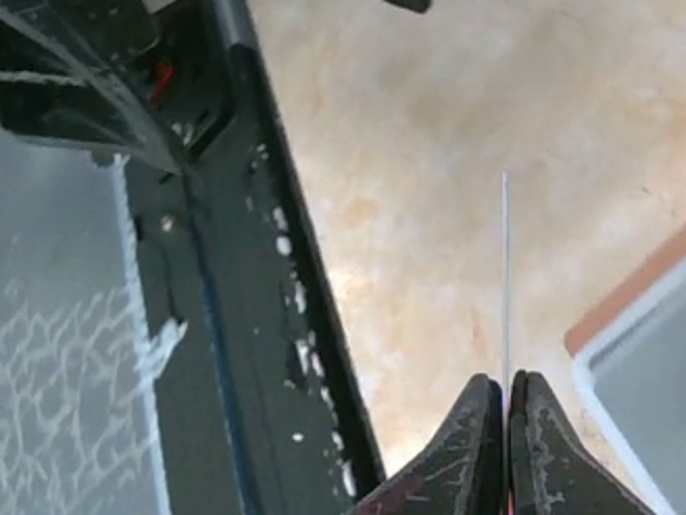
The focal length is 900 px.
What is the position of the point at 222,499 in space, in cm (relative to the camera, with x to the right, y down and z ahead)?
(-5.2, 11.0, 42.9)

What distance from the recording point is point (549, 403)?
12.3cm

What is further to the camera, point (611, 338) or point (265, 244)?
point (265, 244)

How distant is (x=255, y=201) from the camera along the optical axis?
1.568ft

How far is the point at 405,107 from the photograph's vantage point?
1.327 ft

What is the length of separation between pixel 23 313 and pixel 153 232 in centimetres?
15.7

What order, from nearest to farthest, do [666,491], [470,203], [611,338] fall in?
[666,491] → [611,338] → [470,203]

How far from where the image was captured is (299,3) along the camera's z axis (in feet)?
1.620

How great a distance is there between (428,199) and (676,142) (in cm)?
11.9

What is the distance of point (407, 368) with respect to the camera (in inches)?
14.36

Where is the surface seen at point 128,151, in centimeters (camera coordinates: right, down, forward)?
(-5.8, -3.0, 27.2)

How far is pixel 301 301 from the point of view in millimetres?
430

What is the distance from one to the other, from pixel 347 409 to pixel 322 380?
0.060 feet

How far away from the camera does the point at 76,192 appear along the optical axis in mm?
636

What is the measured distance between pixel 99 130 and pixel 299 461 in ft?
0.586

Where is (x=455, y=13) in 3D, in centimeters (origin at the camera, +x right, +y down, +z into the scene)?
(5.0, -10.7, 39.3)

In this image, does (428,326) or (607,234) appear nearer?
(607,234)

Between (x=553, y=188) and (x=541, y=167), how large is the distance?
0.011 meters

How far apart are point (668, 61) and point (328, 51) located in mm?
204

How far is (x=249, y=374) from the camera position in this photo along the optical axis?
444mm

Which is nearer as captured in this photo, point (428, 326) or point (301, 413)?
point (428, 326)

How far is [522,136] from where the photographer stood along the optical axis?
0.344 metres

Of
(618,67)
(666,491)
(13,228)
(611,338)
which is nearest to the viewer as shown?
(666,491)
